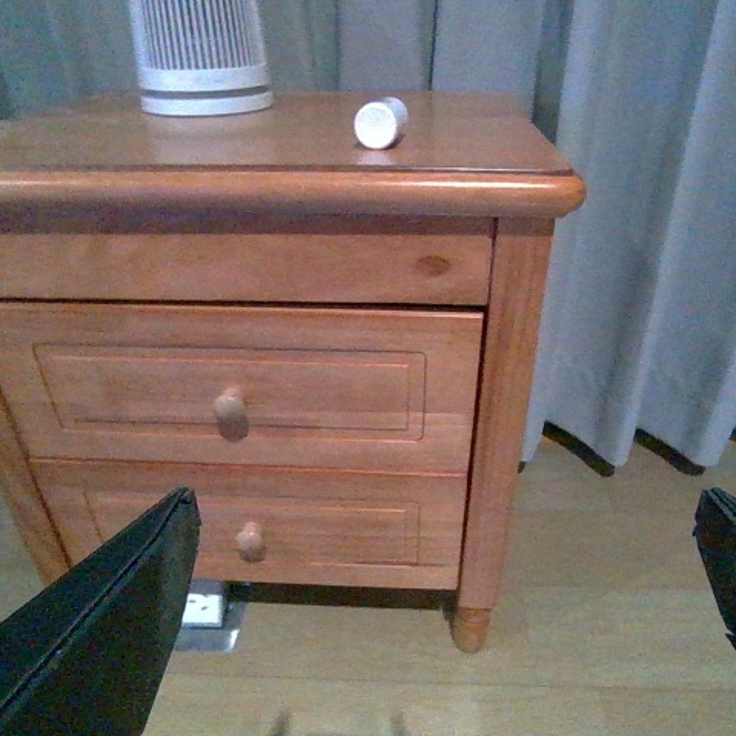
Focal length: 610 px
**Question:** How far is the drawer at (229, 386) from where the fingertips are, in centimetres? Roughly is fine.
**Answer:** Estimated at 39 cm.

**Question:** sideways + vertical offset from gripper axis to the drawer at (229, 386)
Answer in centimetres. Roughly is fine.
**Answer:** It's 13 cm to the left and 17 cm down in the gripper's frame.

